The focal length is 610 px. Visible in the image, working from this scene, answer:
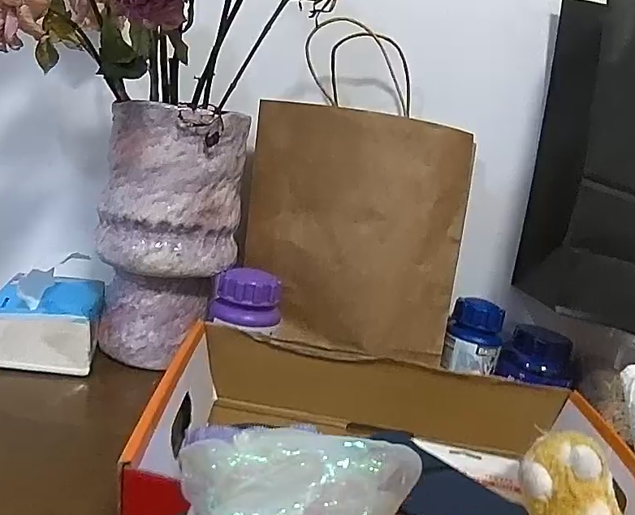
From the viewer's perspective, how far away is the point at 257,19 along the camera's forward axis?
1.910ft

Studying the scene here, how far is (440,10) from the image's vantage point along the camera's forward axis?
0.585 meters

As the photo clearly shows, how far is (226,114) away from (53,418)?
11.08 inches

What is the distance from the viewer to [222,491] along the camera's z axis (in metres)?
0.108

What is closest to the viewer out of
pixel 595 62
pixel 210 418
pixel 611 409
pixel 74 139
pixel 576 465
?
pixel 576 465

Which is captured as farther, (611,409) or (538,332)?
(538,332)

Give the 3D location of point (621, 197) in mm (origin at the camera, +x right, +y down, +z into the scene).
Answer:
(281, -67, 513)

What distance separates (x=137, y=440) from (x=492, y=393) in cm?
31.3

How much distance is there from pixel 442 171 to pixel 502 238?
131 mm

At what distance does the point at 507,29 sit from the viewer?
0.589 meters

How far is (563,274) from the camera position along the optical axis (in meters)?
0.522

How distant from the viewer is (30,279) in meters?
0.475

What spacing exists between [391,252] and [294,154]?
0.126 meters

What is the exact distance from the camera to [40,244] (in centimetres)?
62.3

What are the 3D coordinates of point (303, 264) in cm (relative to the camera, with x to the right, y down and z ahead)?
(-1.3, 0.7, 56.4)

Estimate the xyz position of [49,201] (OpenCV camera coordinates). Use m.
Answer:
(-0.288, -0.070, 0.615)

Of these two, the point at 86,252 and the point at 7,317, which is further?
the point at 86,252

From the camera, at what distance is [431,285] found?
0.563m

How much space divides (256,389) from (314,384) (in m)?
0.048

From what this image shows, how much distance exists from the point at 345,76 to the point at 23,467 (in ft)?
1.516

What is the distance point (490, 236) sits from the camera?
0.634m

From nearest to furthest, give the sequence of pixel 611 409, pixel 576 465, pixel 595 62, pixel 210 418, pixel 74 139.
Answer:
pixel 576 465 → pixel 210 418 → pixel 595 62 → pixel 611 409 → pixel 74 139

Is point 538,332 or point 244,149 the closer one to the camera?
point 244,149
